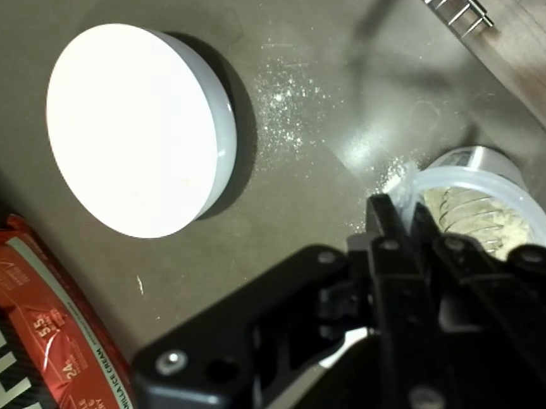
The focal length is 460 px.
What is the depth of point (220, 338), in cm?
9.1
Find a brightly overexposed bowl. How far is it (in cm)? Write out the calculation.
Location: (139, 114)
Edge pixels: (74, 38), (202, 213)
Apparent span = √((202 - 74)² + (213 - 38)²) = 217 px
Actual span ≈ 16.4 cm
Depth = focal length · actual span / apparent span = 460 · 16.4 / 217 = 34.8 cm
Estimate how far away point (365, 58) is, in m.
0.34
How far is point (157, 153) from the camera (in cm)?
37.5
